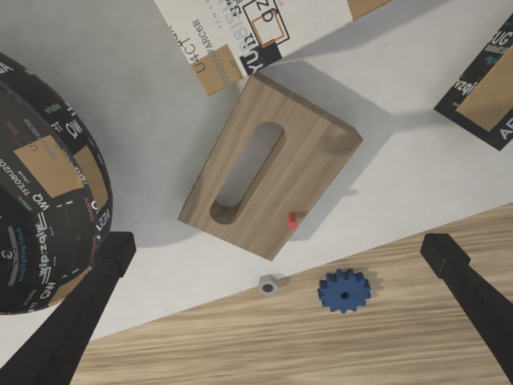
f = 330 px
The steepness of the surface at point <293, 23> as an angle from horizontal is 0°.
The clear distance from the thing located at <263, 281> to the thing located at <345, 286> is 1.2 inches.
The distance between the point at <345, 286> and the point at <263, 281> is 2.3 inches.
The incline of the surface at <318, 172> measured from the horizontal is 0°.
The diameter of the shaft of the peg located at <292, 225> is 0.2 inches.
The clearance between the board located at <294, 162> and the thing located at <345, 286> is 1.9 inches.
